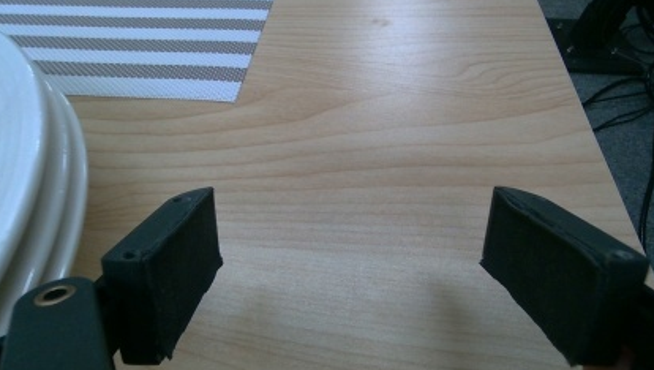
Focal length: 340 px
please estimate depth for the plates located at <21, 154>
(Unit: centimeters) A rough figure will do. Write numbers in words.
nine centimetres
Which one's nearer, the point at <386, 24> or the point at <474, 215>?
the point at <474, 215>
What's the depth to the point at <305, 184>, in centimeters? A rough figure will do. Write numbers in words.
fourteen centimetres
